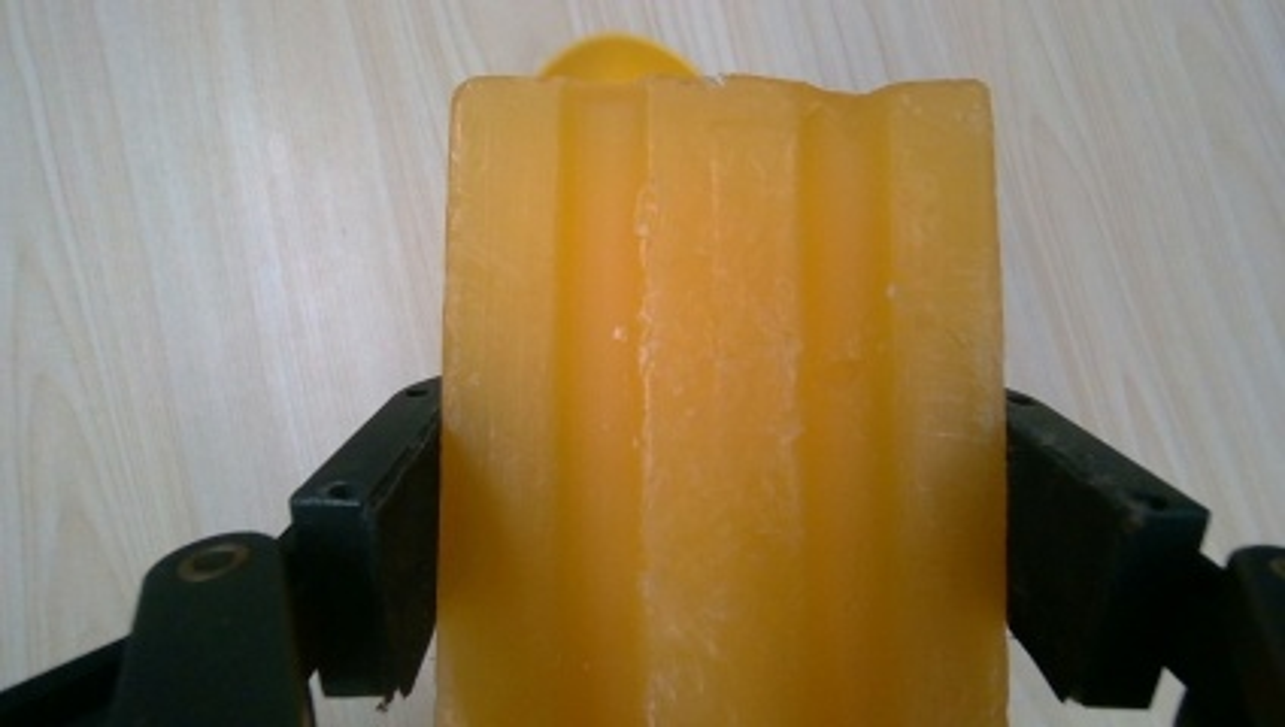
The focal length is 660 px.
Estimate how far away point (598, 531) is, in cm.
7.7
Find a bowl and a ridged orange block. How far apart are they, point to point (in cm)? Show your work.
Bowl: pixel (613, 59), depth: about 17.9 cm
Ridged orange block: pixel (719, 410), depth: about 7.6 cm
Offset in the image plane: about 9.0 cm
Depth offset = 17.9 - 7.6 = 10.3 cm
Distance = sqrt(offset in the image plane^2 + depth offset^2) = sqrt(9.0^2 + 10.3^2) = 13.7 cm
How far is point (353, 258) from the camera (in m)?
0.220
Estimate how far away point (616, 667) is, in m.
0.076
